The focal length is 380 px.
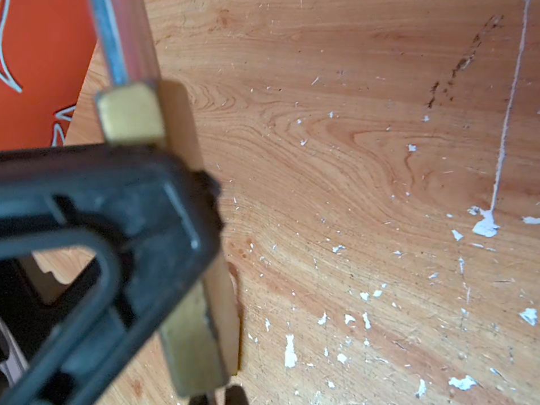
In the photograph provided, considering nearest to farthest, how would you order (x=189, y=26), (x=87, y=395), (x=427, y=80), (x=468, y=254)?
(x=87, y=395) → (x=468, y=254) → (x=427, y=80) → (x=189, y=26)

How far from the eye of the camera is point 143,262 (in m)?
0.05

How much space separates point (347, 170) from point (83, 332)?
0.24 metres

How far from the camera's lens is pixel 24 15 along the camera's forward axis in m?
0.52

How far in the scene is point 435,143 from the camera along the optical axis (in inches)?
9.57

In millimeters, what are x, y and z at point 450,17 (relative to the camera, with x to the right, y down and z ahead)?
(110, -108, 252)

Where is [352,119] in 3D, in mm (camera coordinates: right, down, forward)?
(56, -56, 278)

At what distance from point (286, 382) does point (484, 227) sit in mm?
152

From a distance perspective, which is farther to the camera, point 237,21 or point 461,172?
point 237,21

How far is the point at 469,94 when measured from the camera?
9.38 inches

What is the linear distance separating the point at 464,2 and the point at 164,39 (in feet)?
1.06

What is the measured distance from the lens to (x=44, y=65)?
22.01 inches

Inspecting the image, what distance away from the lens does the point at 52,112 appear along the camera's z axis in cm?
58.7

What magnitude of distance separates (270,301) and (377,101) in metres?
0.15

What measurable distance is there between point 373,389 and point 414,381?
2.4 cm

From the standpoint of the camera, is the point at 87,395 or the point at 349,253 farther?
the point at 349,253

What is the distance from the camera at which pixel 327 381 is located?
9.96 inches

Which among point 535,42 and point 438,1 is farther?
point 438,1

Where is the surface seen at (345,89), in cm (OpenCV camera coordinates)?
(5.3, -7.8, 28.6)

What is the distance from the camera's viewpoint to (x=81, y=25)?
585 millimetres

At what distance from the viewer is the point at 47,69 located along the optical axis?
564mm

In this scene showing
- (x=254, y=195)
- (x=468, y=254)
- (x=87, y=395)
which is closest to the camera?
(x=87, y=395)

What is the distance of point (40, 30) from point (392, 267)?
59.5 centimetres
